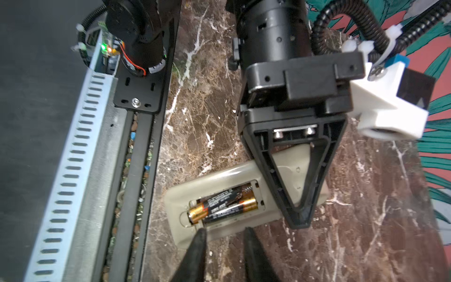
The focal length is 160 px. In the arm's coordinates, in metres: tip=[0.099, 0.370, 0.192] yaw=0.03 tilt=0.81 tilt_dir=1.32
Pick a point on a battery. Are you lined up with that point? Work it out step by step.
Battery: at (246, 205)
Going straight down, the gripper lands at: (210, 227)
Offset right in the picture ≈ 0.026 m
Offset up in the picture ≈ 0.015 m
Picture right, in the arm's axes = (cos(yaw), sin(yaw)) = (cos(0.03), sin(0.03)) = (1.000, 0.030)
Picture up, in the arm's axes = (-sin(yaw), cos(yaw)) = (-0.030, 1.000)
Move = offset right × picture right + offset up × picture up = 0.026 × (1.000, 0.030) + 0.015 × (-0.030, 1.000) = (0.026, 0.016) m
Goal = tip + move = (0.099, 0.370) + (0.026, 0.016) = (0.125, 0.386) m
Length of the move = √(0.026² + 0.016²) = 0.031 m
Lined up (within 0.02 m)? 0.031 ≥ 0.02, so no
